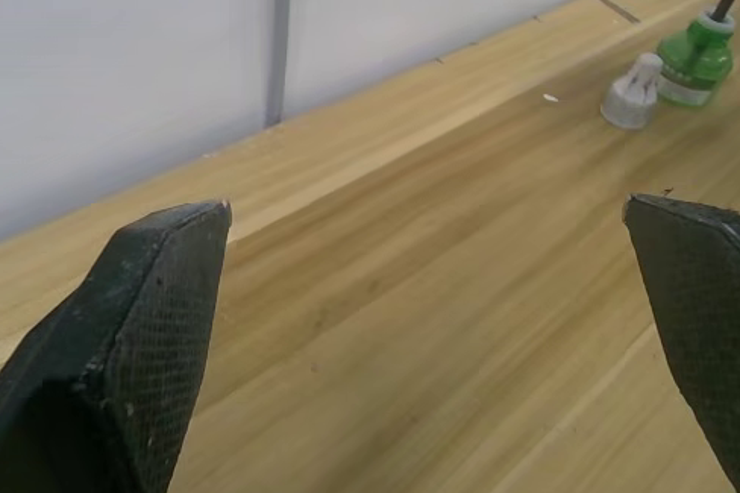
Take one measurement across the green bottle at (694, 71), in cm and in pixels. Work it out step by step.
True size: about 5.0 cm
Opposite edges: (693, 106), (696, 19)
Apparent size = sqrt((696 - 693)^2 + (106 - 19)^2) = 87 px
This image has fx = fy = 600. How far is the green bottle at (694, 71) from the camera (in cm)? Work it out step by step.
Depth = focal length * true size / apparent size = 600 * 5.0 / 87 = 34.5 cm
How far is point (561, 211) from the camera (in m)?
0.274
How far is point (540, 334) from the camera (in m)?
0.227
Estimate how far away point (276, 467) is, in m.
0.186
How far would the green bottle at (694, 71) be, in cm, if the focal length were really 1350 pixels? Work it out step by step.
Depth = focal length * true size / apparent size = 1350 * 5.0 / 87 = 77.6 cm
